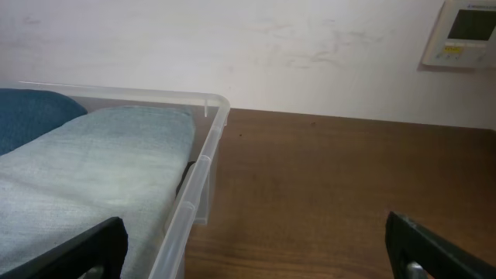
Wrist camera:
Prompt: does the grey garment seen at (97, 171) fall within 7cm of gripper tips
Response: nope

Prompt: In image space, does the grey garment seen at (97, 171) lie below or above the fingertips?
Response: above

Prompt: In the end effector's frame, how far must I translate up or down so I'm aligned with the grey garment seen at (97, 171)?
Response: 4.3cm down

